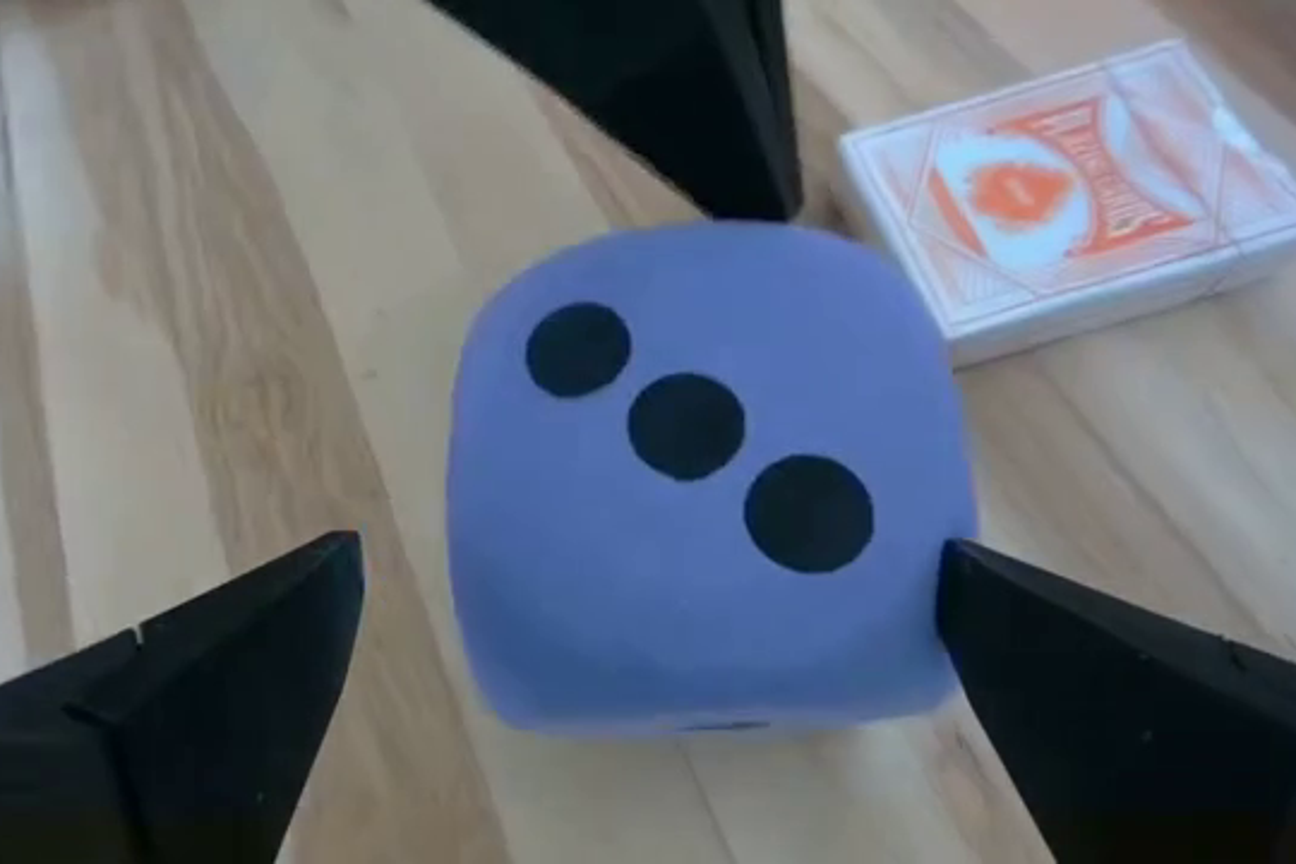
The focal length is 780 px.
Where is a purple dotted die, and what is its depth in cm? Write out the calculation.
Location: (709, 483)
Endpoints: (449, 486), (967, 468)
Span in pixels = sqrt((967 - 449)^2 + (486 - 468)^2) = 518 px
Physical span ≈ 7.1 cm
Depth = focal length * physical span / span in pixels = 780 * 7.1 / 518 = 10.7 cm
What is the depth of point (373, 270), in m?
0.226
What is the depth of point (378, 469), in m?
0.201
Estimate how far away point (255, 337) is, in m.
0.224
